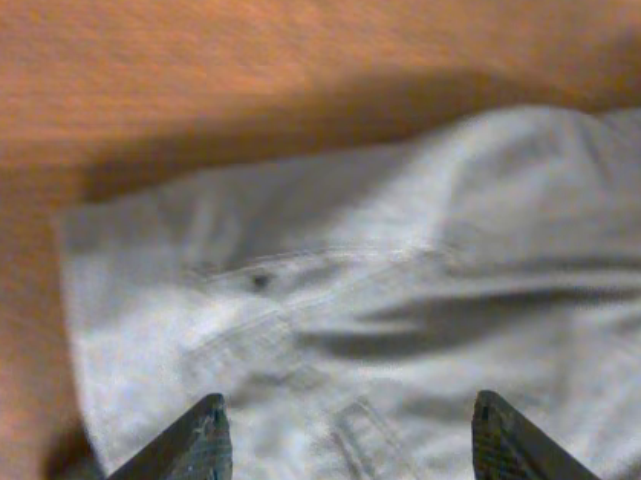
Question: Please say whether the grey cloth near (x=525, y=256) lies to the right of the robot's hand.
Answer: Yes.

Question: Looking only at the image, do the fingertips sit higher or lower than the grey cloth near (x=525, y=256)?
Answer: Lower.

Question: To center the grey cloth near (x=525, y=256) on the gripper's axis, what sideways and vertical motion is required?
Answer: 102 millimetres right, 64 millimetres down.

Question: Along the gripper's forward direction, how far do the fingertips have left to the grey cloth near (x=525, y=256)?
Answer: 192 millimetres.

